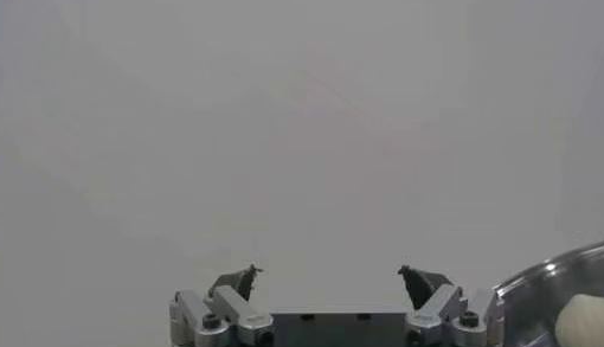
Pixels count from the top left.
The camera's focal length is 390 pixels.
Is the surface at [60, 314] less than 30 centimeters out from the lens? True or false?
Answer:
False
